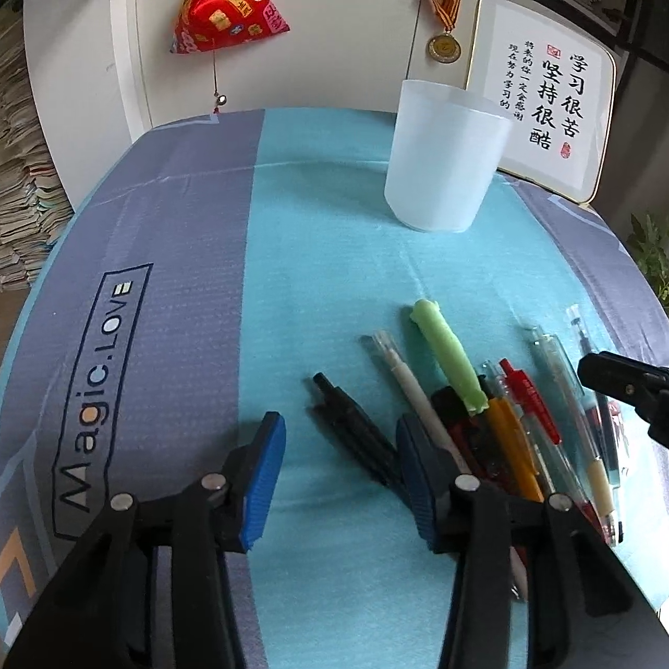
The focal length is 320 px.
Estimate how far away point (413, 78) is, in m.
0.451
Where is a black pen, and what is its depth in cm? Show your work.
Position in the image: (354, 423)
Endpoints: (348, 450), (376, 426)
Span in the image = sqrt((376 - 348)^2 + (450 - 426)^2) = 37 px
Real span: about 1.5 cm
Distance = focal length * real span / span in the image = 320 * 1.5 / 37 = 13.0 cm
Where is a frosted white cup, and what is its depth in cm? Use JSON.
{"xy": [441, 161], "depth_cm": 16.2}
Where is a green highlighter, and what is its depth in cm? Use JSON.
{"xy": [447, 355], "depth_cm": 14.0}
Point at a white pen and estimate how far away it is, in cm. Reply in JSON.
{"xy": [416, 396], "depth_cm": 13.6}
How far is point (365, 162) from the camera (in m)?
0.255
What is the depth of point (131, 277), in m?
0.163
